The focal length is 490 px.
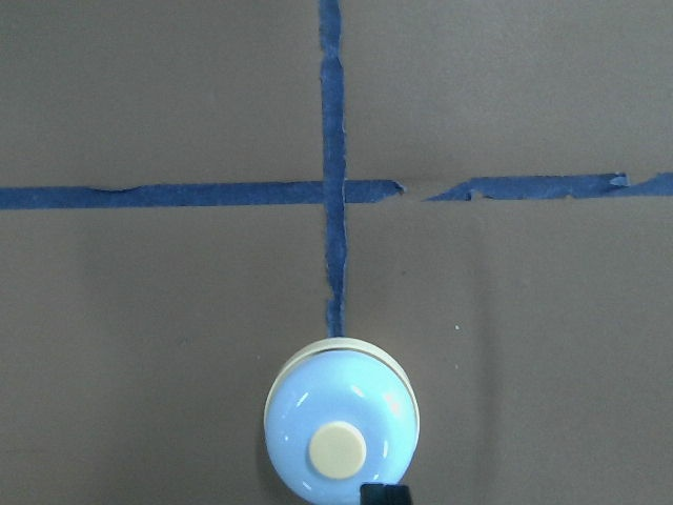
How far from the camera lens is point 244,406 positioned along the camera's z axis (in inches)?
8.39

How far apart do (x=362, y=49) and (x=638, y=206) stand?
0.448 ft

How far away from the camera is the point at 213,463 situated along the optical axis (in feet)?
0.700

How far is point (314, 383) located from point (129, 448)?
0.098 metres

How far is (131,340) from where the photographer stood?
21.5 centimetres

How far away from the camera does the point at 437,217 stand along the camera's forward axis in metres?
0.210

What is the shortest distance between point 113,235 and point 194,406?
84 millimetres

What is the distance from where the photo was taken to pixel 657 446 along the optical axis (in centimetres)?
20.6

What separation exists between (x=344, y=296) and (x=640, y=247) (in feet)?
0.421

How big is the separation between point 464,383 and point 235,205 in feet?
0.414

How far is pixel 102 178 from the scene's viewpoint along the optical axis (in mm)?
216

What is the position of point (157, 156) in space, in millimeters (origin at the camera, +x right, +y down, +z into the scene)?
(-80, -42, 215)

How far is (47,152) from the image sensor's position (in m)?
0.217

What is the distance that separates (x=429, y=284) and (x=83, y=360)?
157 mm

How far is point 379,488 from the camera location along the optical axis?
15.4cm

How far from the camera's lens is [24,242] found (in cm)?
21.7

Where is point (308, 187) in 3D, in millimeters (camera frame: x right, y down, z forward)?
(-13, -28, 212)

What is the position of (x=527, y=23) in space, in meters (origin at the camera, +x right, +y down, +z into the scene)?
(0.082, -0.098, 0.210)
